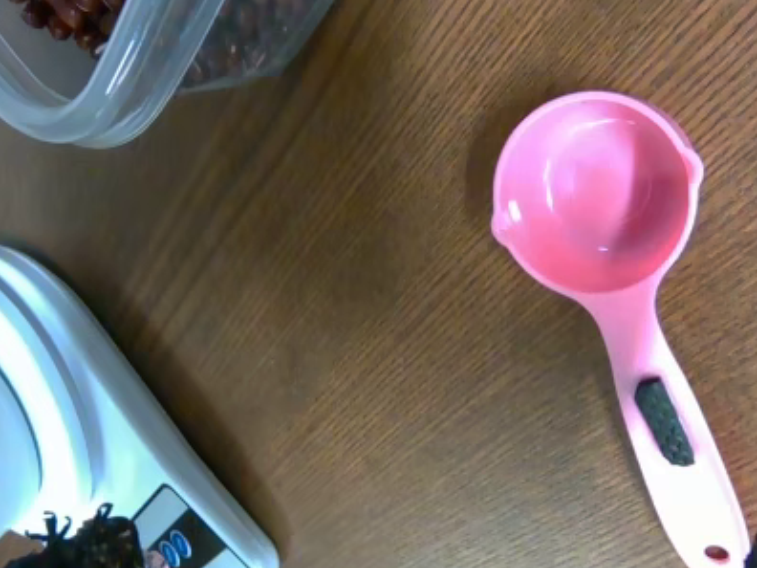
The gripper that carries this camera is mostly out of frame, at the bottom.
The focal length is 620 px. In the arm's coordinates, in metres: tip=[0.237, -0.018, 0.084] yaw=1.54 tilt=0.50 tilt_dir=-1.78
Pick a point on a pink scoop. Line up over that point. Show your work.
Pink scoop: pixel (597, 178)
Going straight down, the gripper lands at: (613, 352)
Offset right in the image ≈ -0.007 m
Offset up in the image ≈ 0.049 m
Image right, in the arm's axes = (cos(yaw), sin(yaw)) = (cos(1.54), sin(1.54)) = (0.031, 1.000)
Image up, in the arm's axes = (-sin(yaw), cos(yaw)) = (-1.000, 0.031)
Move = offset right × image right + offset up × image up = -0.007 × (0.031, 1.000) + 0.049 × (-1.000, 0.031) = (-0.049, -0.005) m
Goal = tip + move = (0.237, -0.018) + (-0.049, -0.005) = (0.188, -0.023) m
Length of the move = √((-0.049)² + (-0.005)²) = 0.049 m
Lined up before moving (within 0.02 m)? 0.049 ≥ 0.02, so no
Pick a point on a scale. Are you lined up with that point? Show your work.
Scale: pixel (117, 456)
Going straight down, the gripper lands at: (613, 352)
Offset right in the image ≈ -0.210 m
Offset up in the image ≈ -0.082 m
Image right, in the arm's axes = (cos(yaw), sin(yaw)) = (cos(1.54), sin(1.54)) = (0.031, 1.000)
Image up, in the arm's axes = (-sin(yaw), cos(yaw)) = (-1.000, 0.031)
Move = offset right × image right + offset up × image up = -0.210 × (0.031, 1.000) + (-0.082) × (-1.000, 0.031) = (0.075, -0.213) m
Goal = tip + move = (0.237, -0.018) + (0.075, -0.213) = (0.312, -0.231) m
Length of the move = √(0.075² + (-0.213)²) = 0.226 m
Lined up (within 0.02 m)? 0.226 ≥ 0.02, so no
